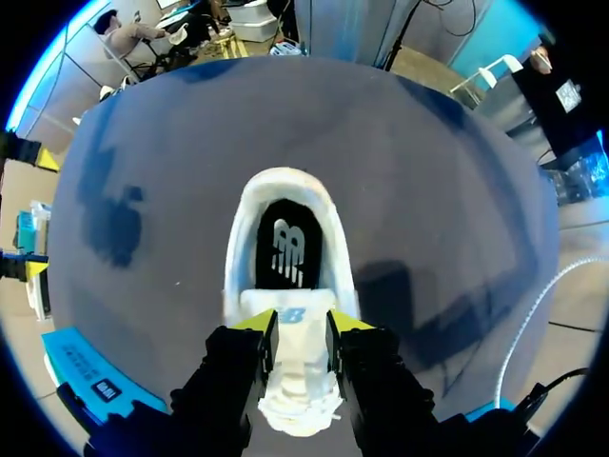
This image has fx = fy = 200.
how far the white tongue near (302, 320) from the point at (201, 327)
(in metres)
Approximately 0.172 meters.

How far back from the lens is the white tongue near (302, 320)? (in metres)
I'd say 0.119 meters.

distance from the point at (147, 221) to the point at (291, 163)? (in metres)
About 0.221 meters, straight-line.

please estimate depth for the point at (145, 233)
(in metres)
Looks like 0.226 meters.

Which object lies further away from the lens, the point at (263, 346) or the point at (331, 228)?
The more distant is the point at (331, 228).

Give the depth of the point at (292, 141) relative to the camera. (in metres)
Estimated at 0.235 meters.

Checking: how far is the point at (201, 327) from my camera right now? (in metres)
Depth: 0.213 meters.

What distance is the point at (291, 163) from the camera at? (in metres)
About 0.232 meters.

